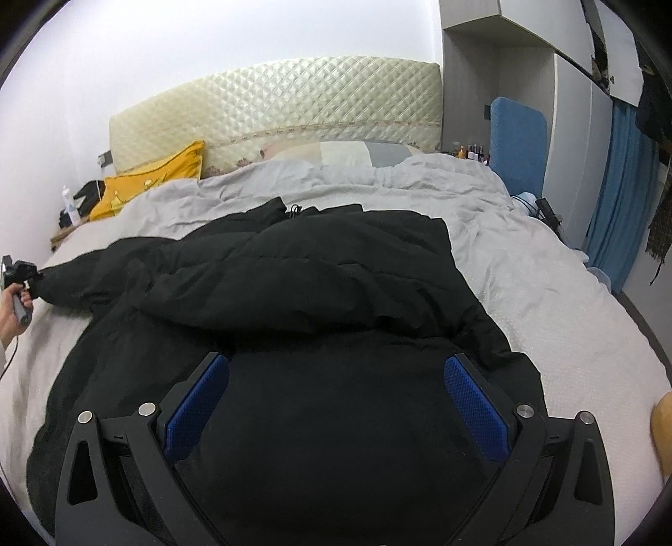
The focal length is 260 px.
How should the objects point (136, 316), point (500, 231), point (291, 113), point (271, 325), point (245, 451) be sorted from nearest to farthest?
point (245, 451), point (271, 325), point (136, 316), point (500, 231), point (291, 113)

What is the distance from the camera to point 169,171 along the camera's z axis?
2.883 ft

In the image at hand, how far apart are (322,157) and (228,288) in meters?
0.75

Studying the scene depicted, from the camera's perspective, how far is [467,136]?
3.680ft

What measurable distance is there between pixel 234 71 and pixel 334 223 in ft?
3.73

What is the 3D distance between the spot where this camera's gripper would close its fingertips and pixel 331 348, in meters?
0.11

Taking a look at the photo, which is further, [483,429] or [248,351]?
[248,351]

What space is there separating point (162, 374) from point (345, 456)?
19.4 cm

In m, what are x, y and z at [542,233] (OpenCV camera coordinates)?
(0.525, -0.122, 0.482)

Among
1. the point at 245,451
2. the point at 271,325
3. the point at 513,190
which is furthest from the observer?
the point at 513,190

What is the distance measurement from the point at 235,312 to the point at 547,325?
41.2 cm

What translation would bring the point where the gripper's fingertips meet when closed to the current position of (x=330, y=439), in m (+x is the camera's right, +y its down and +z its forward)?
(-0.003, 0.078, 0.033)

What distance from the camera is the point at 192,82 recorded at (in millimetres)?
801

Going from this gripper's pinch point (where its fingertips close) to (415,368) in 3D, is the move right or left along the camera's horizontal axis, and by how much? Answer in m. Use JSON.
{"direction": "right", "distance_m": 0.072}

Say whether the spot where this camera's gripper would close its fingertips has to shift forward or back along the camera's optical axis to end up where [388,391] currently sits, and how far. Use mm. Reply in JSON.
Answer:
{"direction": "forward", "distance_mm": 66}

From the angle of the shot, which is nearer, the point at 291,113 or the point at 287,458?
the point at 287,458

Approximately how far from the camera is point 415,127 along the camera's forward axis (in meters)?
1.06

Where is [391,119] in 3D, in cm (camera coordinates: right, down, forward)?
(27.8, -77.1, 102.8)

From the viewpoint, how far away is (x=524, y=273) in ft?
1.23

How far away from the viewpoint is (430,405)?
181mm

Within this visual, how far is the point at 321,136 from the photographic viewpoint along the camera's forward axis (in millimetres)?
1057

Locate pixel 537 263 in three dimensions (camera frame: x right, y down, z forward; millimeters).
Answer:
(409, -36, 396)

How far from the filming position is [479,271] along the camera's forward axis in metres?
0.39

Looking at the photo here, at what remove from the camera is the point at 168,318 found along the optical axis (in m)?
0.24

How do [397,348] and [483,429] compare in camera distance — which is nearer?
[483,429]

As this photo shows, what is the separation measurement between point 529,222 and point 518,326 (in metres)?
0.40

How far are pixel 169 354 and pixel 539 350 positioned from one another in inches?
17.62
